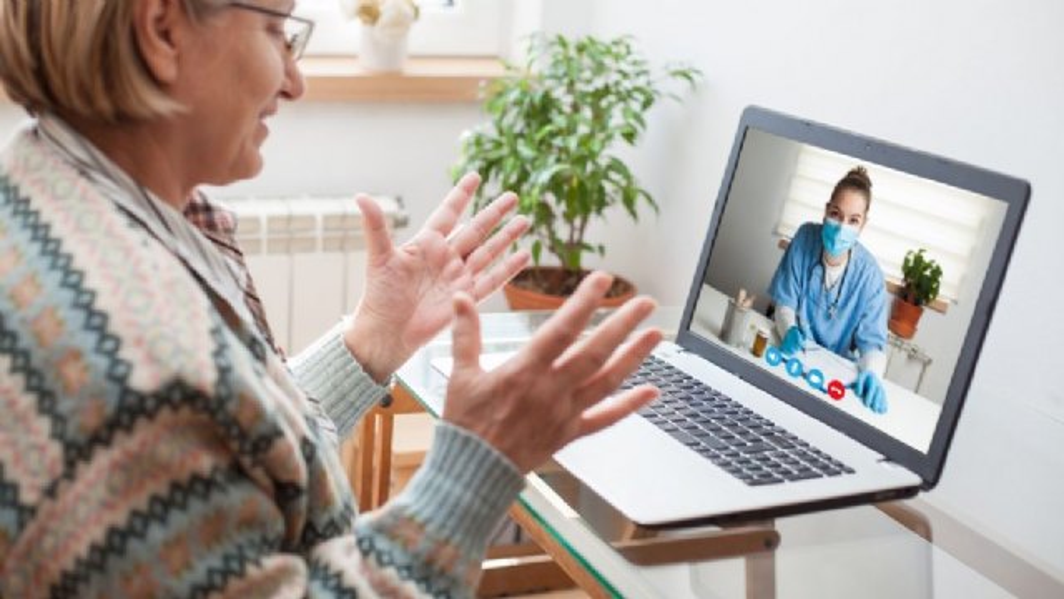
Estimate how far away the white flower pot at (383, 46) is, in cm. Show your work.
Endpoints: (360, 49), (406, 49)
Actual size ≈ 9.2 cm
Size in pixels = 406 - 360 = 46 px
Focal length ≈ 1260 px
Distance = focal length · actual size / size in pixels = 1260 · 9.2 / 46 = 252.0 cm
